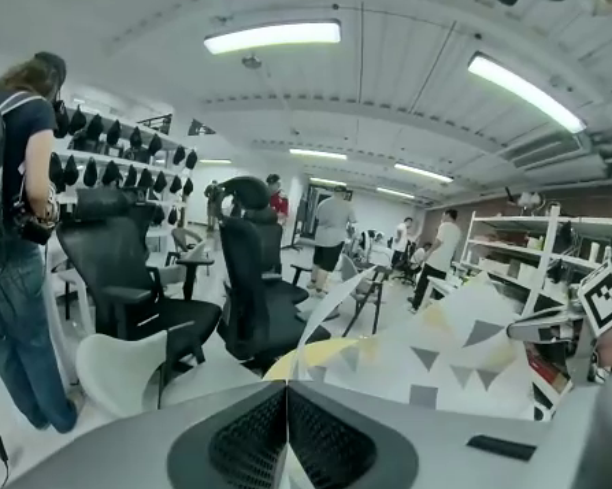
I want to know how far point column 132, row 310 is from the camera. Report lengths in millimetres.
Close to 866 mm.
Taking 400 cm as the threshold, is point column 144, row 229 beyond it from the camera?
no
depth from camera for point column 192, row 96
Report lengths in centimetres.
295.0 cm from the camera.
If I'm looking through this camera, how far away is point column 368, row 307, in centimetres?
289.9 cm from the camera.
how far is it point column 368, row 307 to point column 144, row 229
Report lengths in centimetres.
They're about 301.8 cm apart.
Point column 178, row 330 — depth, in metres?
0.599 m from the camera.
